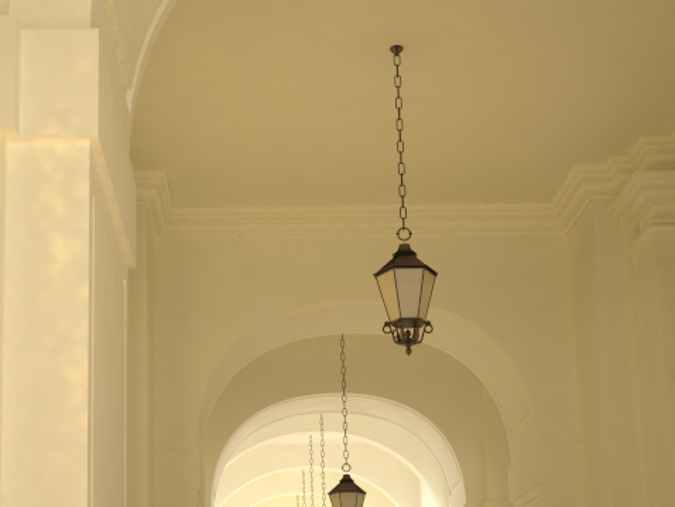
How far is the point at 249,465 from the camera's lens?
26.2 metres

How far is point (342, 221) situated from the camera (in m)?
13.6

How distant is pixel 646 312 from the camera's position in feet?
39.7

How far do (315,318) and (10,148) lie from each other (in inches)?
374

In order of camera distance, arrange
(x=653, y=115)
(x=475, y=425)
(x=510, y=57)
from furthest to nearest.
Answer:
(x=475, y=425) → (x=653, y=115) → (x=510, y=57)

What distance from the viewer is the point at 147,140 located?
38.7 feet

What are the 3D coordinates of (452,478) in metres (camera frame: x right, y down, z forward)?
(1.70, 3.30, 18.08)

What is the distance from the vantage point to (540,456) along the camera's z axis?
42.4ft

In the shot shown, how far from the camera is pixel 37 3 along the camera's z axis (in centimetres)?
477

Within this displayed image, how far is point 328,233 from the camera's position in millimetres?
13584

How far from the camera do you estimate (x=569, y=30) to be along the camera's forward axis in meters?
10.2

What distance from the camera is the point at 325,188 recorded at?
13.1m

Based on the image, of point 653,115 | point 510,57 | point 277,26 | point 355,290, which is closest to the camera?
point 277,26

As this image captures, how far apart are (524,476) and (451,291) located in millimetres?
2174

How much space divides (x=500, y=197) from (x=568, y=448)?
2753 millimetres

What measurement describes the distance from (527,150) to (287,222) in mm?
2713

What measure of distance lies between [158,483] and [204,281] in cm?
225

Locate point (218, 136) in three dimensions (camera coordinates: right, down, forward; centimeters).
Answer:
(-112, -107, 1178)

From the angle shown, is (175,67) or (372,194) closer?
(175,67)

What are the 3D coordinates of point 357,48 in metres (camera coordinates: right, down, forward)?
(0.15, -1.61, 10.37)

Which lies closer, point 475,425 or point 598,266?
point 598,266

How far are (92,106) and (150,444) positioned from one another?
25.9 feet

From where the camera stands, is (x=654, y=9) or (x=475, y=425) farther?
(x=475, y=425)
